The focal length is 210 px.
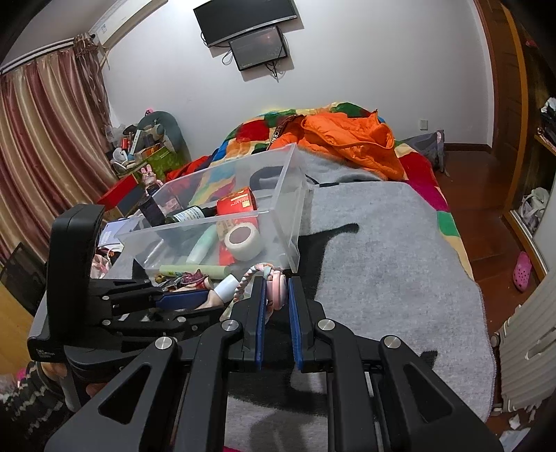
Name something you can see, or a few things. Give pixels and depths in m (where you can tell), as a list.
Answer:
- bin (288,195): 0.210 m
- braided ring (275,289)
- grey blanket (400,261): 0.173 m

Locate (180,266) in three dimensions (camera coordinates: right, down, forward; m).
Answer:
(-0.117, 0.044, 0.249)

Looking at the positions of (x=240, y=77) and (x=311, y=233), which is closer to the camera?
(x=311, y=233)

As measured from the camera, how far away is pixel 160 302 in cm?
17.3

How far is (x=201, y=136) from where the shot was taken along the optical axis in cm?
180.7

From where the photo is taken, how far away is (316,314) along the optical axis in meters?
0.088

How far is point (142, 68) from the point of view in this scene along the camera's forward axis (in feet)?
4.309

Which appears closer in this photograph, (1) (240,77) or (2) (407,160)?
(2) (407,160)

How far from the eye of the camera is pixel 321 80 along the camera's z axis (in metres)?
1.350

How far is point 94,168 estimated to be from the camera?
1395 mm

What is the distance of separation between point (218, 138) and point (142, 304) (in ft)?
6.322

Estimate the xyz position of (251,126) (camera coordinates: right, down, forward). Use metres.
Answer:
(-0.099, -0.466, 0.882)

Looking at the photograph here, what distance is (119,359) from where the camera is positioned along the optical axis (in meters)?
0.083

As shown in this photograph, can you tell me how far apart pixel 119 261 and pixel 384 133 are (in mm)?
696

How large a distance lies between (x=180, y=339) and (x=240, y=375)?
0.054 meters

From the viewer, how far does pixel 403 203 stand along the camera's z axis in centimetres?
24.0

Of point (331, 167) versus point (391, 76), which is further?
point (391, 76)

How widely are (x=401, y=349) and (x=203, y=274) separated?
20.8cm
